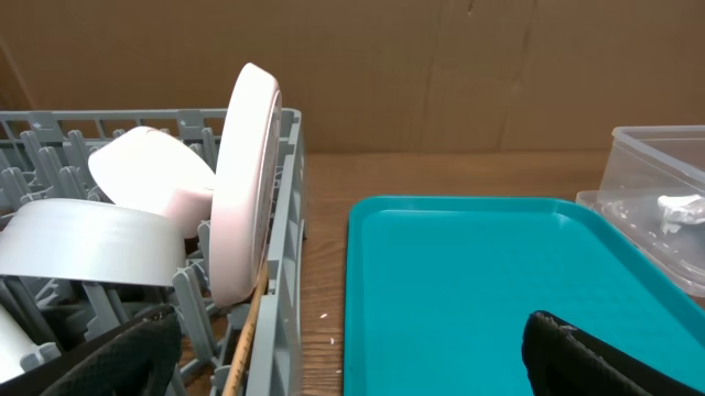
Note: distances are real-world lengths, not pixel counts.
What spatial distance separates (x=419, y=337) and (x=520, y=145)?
472 millimetres

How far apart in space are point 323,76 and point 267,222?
360mm

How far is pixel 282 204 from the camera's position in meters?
0.27

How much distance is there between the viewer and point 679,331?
29.9 centimetres

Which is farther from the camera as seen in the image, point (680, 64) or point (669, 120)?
point (669, 120)

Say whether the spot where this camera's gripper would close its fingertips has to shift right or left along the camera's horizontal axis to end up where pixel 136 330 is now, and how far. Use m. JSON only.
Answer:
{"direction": "left", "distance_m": 0.046}

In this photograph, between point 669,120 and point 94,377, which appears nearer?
point 94,377

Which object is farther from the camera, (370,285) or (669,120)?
(669,120)

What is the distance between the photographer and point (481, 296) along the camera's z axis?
32.9 cm

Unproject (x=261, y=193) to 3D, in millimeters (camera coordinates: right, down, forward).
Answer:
(-54, -4, 211)

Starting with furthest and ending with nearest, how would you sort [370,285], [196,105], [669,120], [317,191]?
[669,120], [196,105], [317,191], [370,285]

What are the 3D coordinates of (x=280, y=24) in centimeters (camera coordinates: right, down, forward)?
(-10.3, -24.8, 50.6)

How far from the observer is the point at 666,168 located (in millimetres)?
358

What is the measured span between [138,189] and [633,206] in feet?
1.75

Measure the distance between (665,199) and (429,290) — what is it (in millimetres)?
287

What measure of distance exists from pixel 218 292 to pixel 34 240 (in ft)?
0.34

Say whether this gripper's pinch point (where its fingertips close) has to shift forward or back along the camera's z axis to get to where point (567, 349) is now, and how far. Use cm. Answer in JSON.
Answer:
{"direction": "back", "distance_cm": 1.8}

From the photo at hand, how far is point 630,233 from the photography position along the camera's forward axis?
41.4cm

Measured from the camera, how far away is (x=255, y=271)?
219 millimetres

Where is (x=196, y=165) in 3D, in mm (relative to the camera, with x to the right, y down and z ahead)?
(-153, -33, 349)

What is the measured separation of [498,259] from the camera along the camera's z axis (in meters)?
0.38

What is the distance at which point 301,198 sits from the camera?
369 mm

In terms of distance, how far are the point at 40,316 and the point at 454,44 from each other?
0.56 metres

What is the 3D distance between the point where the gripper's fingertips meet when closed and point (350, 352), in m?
0.19

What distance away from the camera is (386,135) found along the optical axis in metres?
0.61

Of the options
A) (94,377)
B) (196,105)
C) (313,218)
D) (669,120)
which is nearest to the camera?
(94,377)

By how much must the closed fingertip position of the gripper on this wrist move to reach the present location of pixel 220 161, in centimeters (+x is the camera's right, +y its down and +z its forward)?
(-6.8, -5.4, 9.1)
